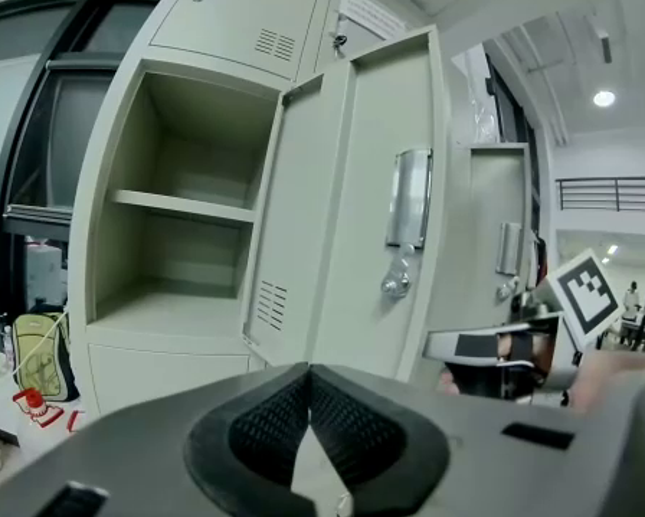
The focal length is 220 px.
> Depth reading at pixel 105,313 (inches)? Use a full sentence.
Seen from the camera, pixel 105,313 lies at a depth of 10.4 inches.
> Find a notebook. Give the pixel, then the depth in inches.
I can't find the notebook in this picture.
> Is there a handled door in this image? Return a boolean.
true
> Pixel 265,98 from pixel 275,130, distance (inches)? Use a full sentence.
The distance of pixel 265,98 from pixel 275,130 is about 3.1 inches.
